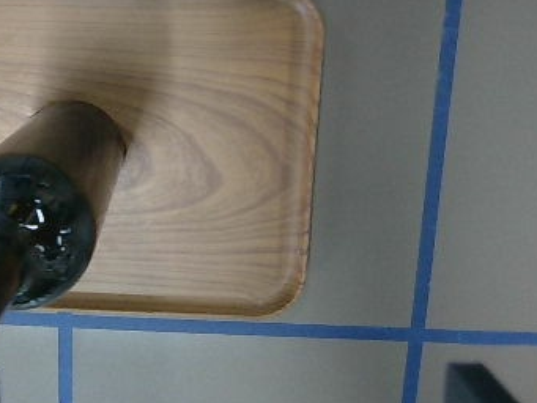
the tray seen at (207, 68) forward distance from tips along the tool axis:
30.9 cm
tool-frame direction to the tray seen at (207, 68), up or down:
up
